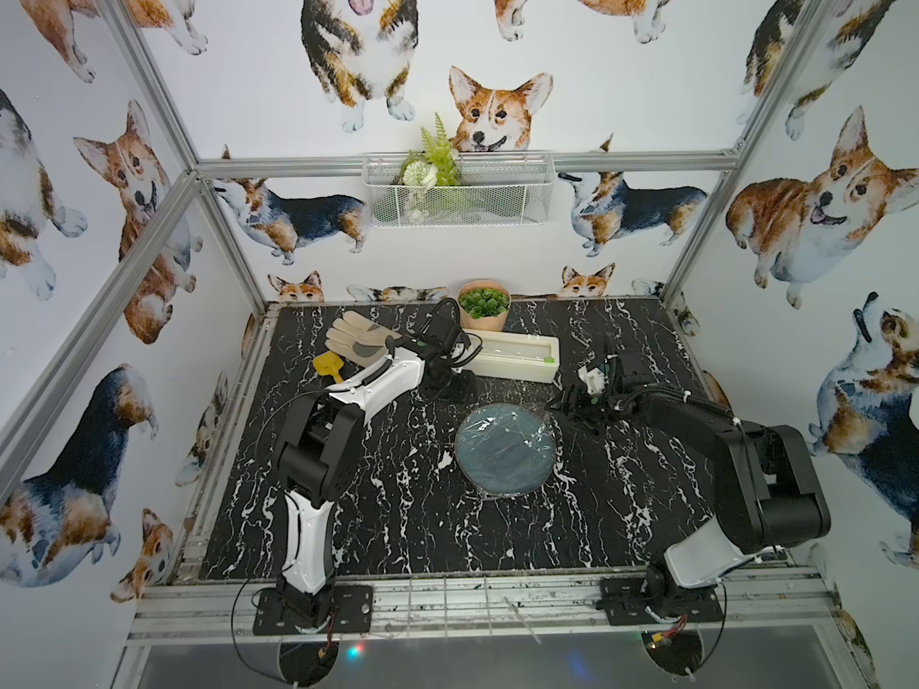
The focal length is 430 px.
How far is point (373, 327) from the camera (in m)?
1.17
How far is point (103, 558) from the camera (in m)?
0.68
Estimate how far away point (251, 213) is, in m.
1.05
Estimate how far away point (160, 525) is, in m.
0.82
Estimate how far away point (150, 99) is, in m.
0.81
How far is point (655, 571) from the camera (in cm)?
68.3
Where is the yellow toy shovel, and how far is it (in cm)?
(328, 363), 108.8 cm
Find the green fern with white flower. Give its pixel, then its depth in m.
(434, 164), 0.835 m
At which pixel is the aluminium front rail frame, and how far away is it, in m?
(764, 604), 0.767 m
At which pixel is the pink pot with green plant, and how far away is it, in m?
(483, 305), 1.034 m
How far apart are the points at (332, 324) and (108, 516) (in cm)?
63.1
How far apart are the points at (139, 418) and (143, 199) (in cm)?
40.3
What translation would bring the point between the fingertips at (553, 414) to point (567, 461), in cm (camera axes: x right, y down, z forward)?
3.0, 10.1, -0.6
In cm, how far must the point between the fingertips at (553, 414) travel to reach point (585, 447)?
10.8
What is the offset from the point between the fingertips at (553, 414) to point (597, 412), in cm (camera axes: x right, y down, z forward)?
5.5, -2.4, -12.0
